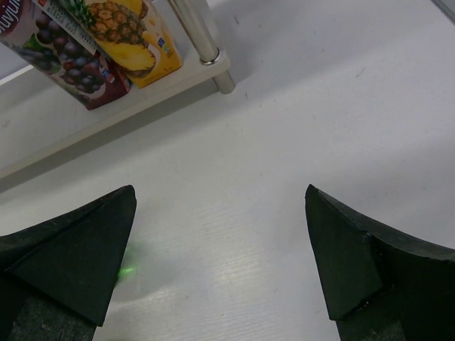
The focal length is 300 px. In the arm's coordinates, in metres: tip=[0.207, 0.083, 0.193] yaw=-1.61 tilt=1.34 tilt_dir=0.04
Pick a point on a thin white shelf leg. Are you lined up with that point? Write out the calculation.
Thin white shelf leg: at (185, 3)
Going straight down, the gripper lands at: (287, 251)
Error right in the image: about -0.060 m
Error up in the image: about 0.229 m
Image right, in the arm's axes = (cos(yaw), sin(yaw)) = (cos(-1.61), sin(-1.61)) = (-0.039, -0.999)
Image up, in the arm's axes = (-sin(yaw), cos(yaw)) = (0.999, -0.039)
Move = error right * image right + error up * image up = -0.060 * (-0.039, -0.999) + 0.229 * (0.999, -0.039) = (0.231, 0.051) m
Goal = tip + move = (0.207, 0.083) + (0.231, 0.051) = (0.438, 0.134) m
Distance to move = sqrt(0.231^2 + 0.051^2) = 0.237 m
Lined up (within 0.02 m)? 0.237 >= 0.02, so no
